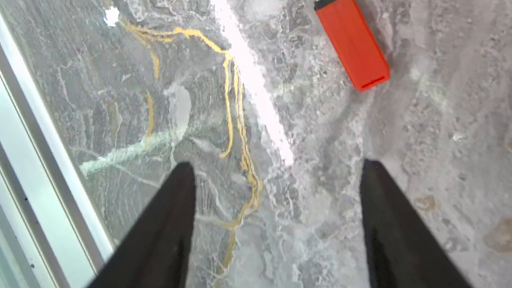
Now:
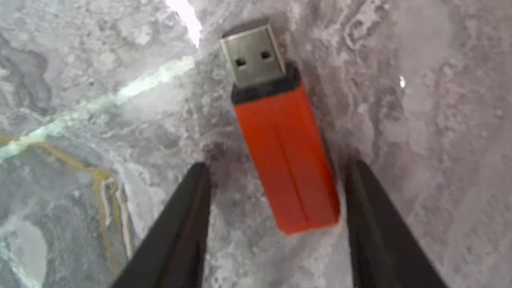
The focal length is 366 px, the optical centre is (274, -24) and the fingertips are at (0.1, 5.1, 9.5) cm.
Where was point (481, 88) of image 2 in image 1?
[456, 4]
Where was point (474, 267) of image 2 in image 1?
[461, 133]
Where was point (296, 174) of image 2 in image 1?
[356, 46]
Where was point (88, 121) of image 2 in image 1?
[227, 20]
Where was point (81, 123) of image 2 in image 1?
[223, 21]
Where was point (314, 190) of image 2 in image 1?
[370, 56]
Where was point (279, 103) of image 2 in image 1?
[341, 4]
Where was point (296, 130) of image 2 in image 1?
[353, 20]
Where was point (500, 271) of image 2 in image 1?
[479, 138]
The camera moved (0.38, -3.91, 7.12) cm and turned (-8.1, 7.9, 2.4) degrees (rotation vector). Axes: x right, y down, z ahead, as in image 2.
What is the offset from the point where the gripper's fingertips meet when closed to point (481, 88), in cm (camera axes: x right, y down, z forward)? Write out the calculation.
Same point in image 1: (456, 4)
Lens distortion: small
Corrected for the turn = (456, 4) rotated by (8.1, -7.9, -2.4) degrees = (397, -54)
Disparity in y = -54 - 88 = -142 px
Pixels from centre = -54 - (-24) = -30 px
Depth = (focal length * move down - pixels from centre * move ahead) / disparity = (366 * (-3.91) - (-30) * 7.12) / (-142) = (-1431.06 - (-213.6)) / (-142) = -1217.46 / (-142) = 8.6 cm
Right of the camera = (x - centre x) * depth / focal length = (481 - 274) * 8.6 / 366 = 4.9 cm
Down from the camera = (y - centre y) * depth / focal length = (88 - (-24)) * 8.6 / 366 = 2.6 cm
Offset = (right, down, depth) - fingertips = (4.9, 2.6, 8.6) - (0.1, 5.1, 9.5) = (4.8, -2.5, -0.9) cm
Would the fingertips close on that exact spot? no
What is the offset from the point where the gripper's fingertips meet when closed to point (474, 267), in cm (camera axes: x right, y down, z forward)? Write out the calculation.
Same point in image 1: (461, 133)
Lens distortion: small
Corrected for the turn = (461, 133) rotated by (8.1, -7.9, -2.4) degrees = (399, 62)
Disparity in y = 62 - 267 = -205 px
Pixels from centre = 62 - (-24) = 86 px
Depth = (focal length * move down - pixels from centre * move ahead) / disparity = (366 * (-3.91) - 86 * 7.12) / (-205) = (-1431.06 - 612.32) / (-205) = -2043.38 / (-205) = 10.0 cm
Right of the camera: about 5.4 cm
Down from the camera: about 7.4 cm
Offset = (right, down, depth) - fingertips = (5.4, 7.4, 10.0) - (0.1, 5.1, 9.5) = (5.3, 2.3, 0.5) cm
Would the fingertips close on that exact spot? no
